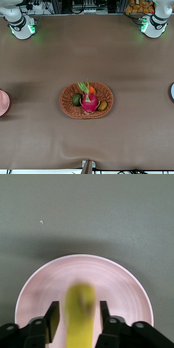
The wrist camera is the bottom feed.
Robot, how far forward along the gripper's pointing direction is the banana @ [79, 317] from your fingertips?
3.8 cm forward.
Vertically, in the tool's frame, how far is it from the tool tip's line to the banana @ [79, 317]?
It's 2.7 cm down.
